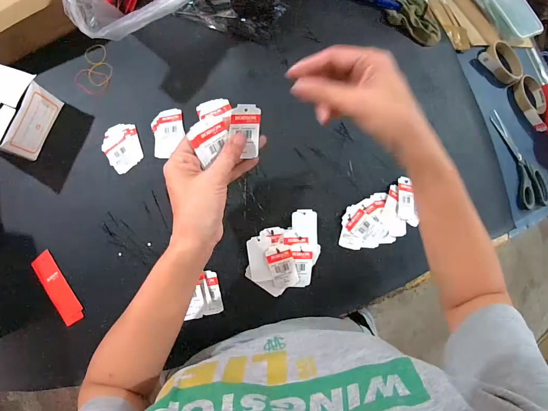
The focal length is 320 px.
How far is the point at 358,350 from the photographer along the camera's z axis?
24.7 cm

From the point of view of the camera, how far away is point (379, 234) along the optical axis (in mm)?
422

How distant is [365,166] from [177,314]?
0.302m

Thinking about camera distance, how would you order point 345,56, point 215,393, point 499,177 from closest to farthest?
1. point 215,393
2. point 345,56
3. point 499,177

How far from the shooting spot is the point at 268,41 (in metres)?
0.436

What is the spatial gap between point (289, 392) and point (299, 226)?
0.733ft

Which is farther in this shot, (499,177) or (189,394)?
(499,177)

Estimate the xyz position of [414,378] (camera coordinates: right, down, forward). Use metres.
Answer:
(0.113, 0.130, 0.206)

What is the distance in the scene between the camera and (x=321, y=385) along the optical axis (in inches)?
8.74

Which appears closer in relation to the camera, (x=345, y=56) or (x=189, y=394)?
(x=189, y=394)

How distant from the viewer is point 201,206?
11.10 inches

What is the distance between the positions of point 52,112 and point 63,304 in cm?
28.2

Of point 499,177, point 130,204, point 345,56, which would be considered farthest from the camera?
point 499,177

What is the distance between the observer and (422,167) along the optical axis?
0.261 meters

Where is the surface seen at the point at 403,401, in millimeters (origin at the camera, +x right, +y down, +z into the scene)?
(97, 137, 187)

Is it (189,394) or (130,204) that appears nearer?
(189,394)

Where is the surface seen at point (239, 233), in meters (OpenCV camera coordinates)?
(-0.043, 0.035, 0.407)

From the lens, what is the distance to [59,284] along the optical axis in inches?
14.52

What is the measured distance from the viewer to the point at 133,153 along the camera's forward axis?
0.400 m

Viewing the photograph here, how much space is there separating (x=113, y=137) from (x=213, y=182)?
211mm

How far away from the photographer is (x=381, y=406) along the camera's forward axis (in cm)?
18.7

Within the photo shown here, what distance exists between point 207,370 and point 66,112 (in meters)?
0.412

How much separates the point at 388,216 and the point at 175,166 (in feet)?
0.926
